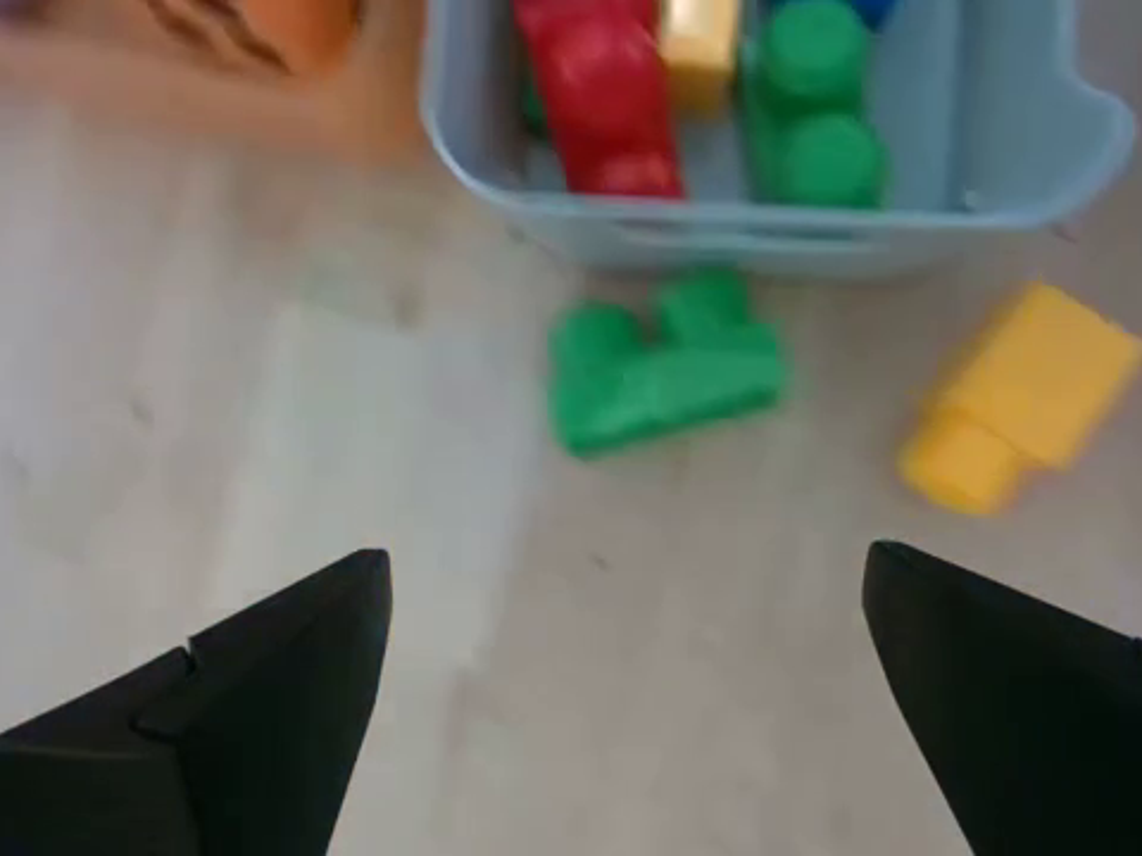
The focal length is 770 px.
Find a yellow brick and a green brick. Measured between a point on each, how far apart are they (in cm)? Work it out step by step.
Yellow brick: pixel (1021, 393), depth ≈ 18.9 cm
Green brick: pixel (664, 374), depth ≈ 20.2 cm
Gap in the image plane ≈ 8.7 cm
Depth gap = 20.2 − 18.9 = 1.3 cm
Total distance = √(gap in the image plane² + depth gap²) = √(8.7² + 1.3²) = 8.8 cm
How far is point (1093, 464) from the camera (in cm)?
21.5
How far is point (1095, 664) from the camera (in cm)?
6.8
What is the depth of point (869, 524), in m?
0.222
